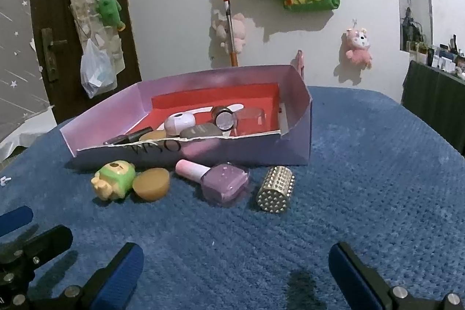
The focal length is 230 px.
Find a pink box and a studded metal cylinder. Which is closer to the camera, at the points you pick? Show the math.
Pink box: pixel (286, 146), depth ≈ 20.3 cm
Studded metal cylinder: pixel (274, 196), depth ≈ 16.3 cm
Compare the depths: 16.3 < 20.3
Answer: studded metal cylinder
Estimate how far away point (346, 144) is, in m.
0.24
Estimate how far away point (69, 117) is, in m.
0.80
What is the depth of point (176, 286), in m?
0.13
